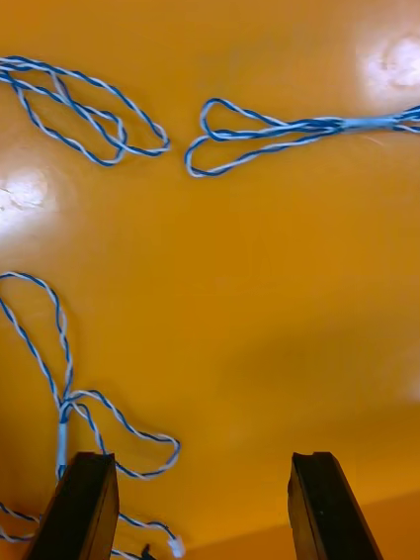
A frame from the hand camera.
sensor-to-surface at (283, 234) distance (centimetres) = 15.5
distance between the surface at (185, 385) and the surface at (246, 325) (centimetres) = 3.8
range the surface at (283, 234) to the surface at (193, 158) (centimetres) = 4.6
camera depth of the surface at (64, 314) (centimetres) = 16.2
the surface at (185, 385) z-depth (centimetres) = 16.9
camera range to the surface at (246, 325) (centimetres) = 16.3
